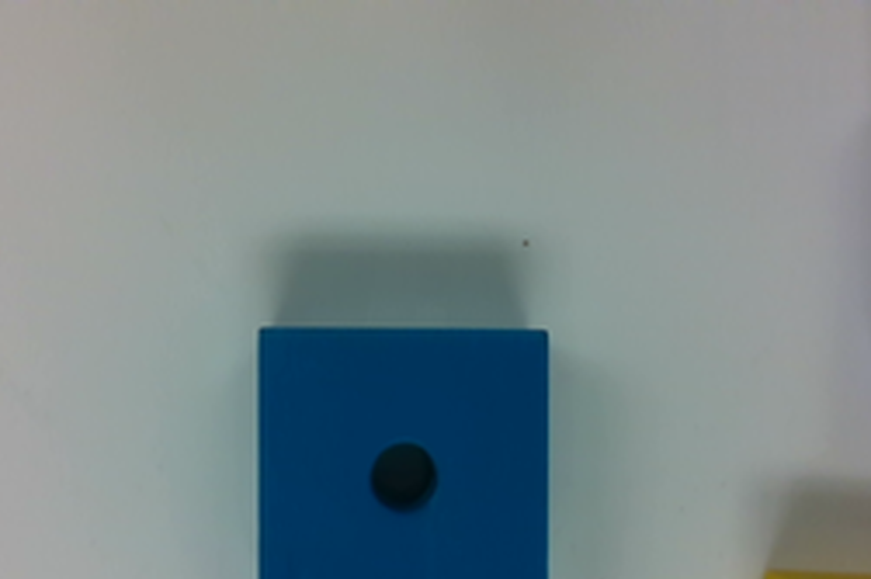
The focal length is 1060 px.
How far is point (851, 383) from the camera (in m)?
0.272
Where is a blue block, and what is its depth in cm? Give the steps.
Position in the image: (352, 552)
Endpoints: (261, 474), (546, 474)
Span in the image = 546 - 261 = 285 px
Actual span ≈ 6.4 cm
Depth = focal length · actual span / span in the image = 1060 · 6.4 / 285 = 23.8 cm
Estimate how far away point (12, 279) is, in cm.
26.6
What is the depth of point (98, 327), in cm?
26.7
